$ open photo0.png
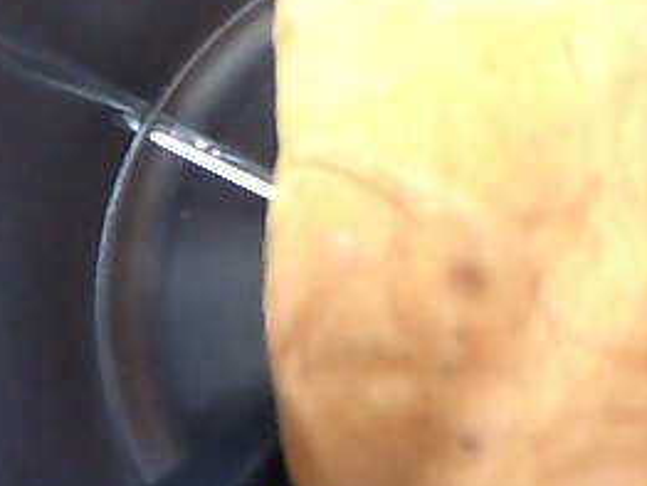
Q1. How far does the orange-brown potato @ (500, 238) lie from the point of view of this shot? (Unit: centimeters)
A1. In camera coordinates, the orange-brown potato @ (500, 238) has a depth of 9.4 cm.

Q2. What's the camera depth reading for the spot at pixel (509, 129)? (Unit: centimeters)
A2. As far as I can tell, the spot at pixel (509, 129) is 9.5 cm from the camera.

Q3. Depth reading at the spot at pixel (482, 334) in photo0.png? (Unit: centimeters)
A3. Relative to the camera, the spot at pixel (482, 334) in photo0.png sits at a depth of 9.5 cm.

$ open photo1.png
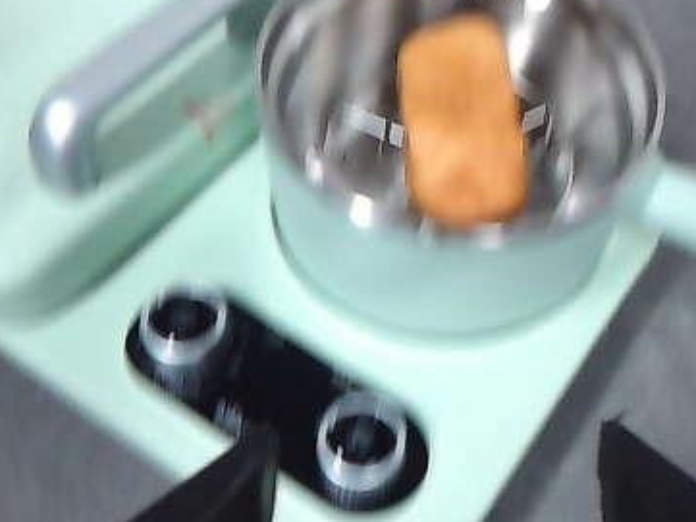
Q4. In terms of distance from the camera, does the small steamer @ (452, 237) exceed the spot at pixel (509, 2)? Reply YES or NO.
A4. NO

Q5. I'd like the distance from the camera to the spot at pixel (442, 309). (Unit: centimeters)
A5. Measured from the camera, the spot at pixel (442, 309) is 33.3 cm away.

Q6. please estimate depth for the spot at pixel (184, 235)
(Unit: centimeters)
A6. The depth at the spot at pixel (184, 235) is 38.9 cm.

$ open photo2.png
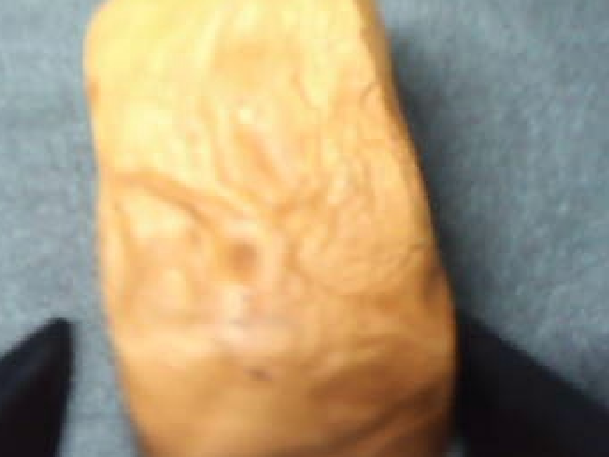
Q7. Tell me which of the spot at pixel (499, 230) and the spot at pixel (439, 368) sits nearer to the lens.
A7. Between the spot at pixel (499, 230) and the spot at pixel (439, 368), the one that comes first in depth is the spot at pixel (439, 368).

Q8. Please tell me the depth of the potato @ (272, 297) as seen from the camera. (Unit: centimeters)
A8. The distance between the lens and the potato @ (272, 297) is 10.4 cm.

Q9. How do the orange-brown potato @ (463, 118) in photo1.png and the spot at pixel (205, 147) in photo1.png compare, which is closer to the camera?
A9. From the camera's viewpoint, the closer of the orange-brown potato @ (463, 118) in photo1.png and the spot at pixel (205, 147) in photo1.png is the orange-brown potato @ (463, 118) in photo1.png.

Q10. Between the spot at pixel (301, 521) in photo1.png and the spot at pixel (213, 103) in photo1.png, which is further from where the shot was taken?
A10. In terms of distance to the camera, between the spot at pixel (213, 103) in photo1.png and the spot at pixel (301, 521) in photo1.png the larger belongs to the spot at pixel (213, 103) in photo1.png.

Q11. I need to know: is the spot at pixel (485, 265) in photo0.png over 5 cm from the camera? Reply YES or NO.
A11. YES

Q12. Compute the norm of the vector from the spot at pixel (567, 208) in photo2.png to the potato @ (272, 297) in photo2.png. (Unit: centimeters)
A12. The 3D distance between the spot at pixel (567, 208) in photo2.png and the potato @ (272, 297) in photo2.png comes to 7.9 cm.

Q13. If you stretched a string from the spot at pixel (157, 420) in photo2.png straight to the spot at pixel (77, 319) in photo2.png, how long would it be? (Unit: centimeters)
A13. The Euclidean distance from the spot at pixel (157, 420) in photo2.png to the spot at pixel (77, 319) in photo2.png measures 4.7 cm.

